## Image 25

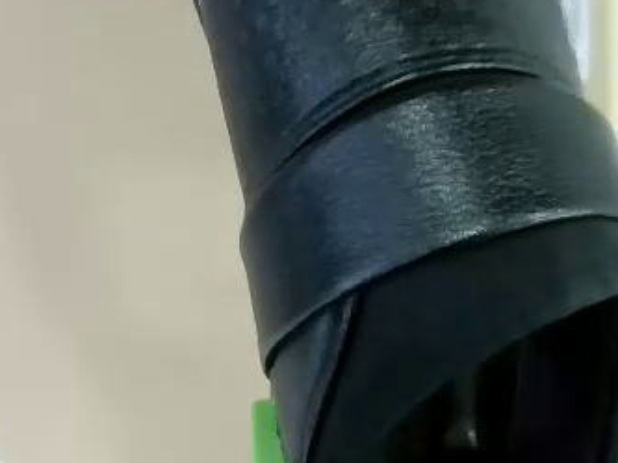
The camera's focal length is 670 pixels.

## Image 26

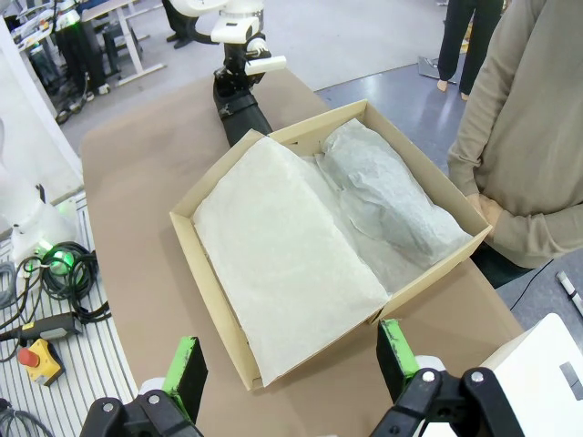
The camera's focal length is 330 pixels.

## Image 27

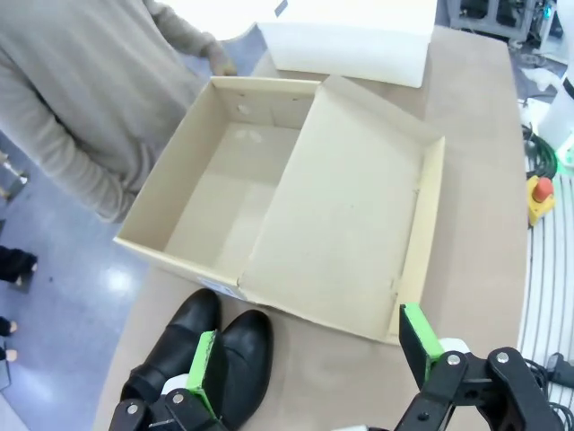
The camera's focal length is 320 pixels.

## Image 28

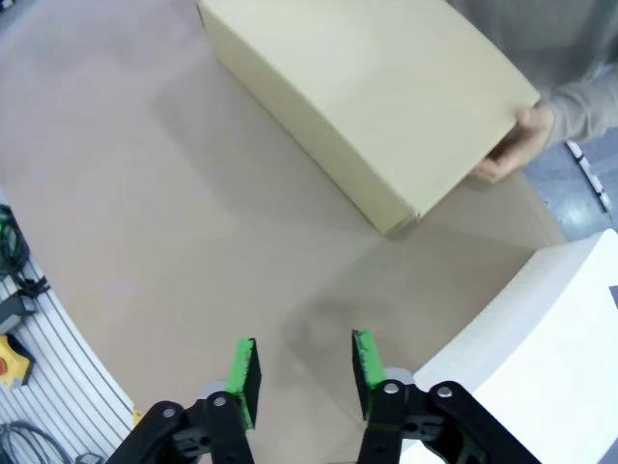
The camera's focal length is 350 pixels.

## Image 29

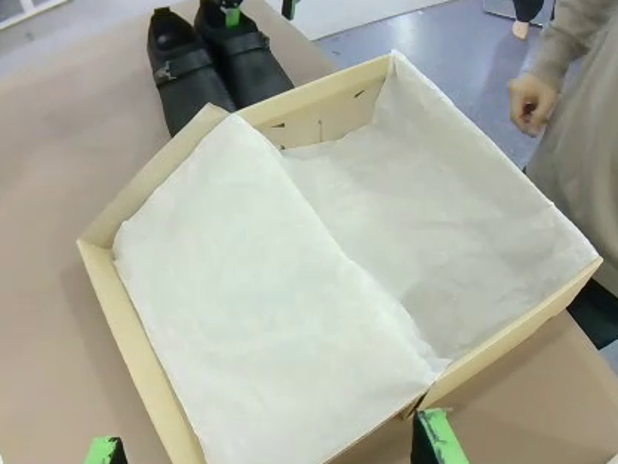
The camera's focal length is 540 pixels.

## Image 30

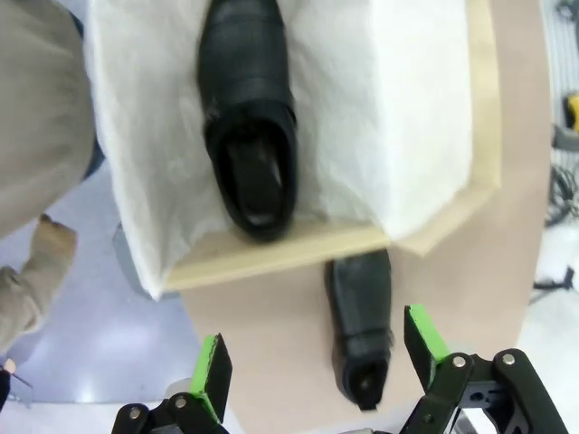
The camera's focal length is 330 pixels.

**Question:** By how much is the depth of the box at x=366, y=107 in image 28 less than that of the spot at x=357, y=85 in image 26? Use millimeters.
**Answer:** 1771

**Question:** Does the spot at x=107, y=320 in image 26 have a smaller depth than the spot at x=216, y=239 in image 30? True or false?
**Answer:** False.

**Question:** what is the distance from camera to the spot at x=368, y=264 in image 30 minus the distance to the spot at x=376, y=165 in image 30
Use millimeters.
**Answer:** 125

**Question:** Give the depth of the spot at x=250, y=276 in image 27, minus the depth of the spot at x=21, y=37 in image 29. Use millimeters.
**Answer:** -1870

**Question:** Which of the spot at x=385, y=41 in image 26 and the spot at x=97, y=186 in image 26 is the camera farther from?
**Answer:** spot at x=385, y=41 in image 26

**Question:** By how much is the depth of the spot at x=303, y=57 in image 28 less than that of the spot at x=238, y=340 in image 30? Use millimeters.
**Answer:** 161

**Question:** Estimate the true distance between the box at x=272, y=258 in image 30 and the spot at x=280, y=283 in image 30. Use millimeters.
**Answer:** 151

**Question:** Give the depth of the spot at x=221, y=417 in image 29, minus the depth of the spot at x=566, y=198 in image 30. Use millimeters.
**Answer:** -108

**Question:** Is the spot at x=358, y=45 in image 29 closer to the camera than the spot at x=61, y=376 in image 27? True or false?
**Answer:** False.

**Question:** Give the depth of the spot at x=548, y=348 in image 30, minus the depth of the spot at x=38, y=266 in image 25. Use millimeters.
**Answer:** 854

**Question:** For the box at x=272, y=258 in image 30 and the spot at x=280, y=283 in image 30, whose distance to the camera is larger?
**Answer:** spot at x=280, y=283 in image 30

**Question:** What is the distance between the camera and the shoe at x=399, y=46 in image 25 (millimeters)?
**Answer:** 97

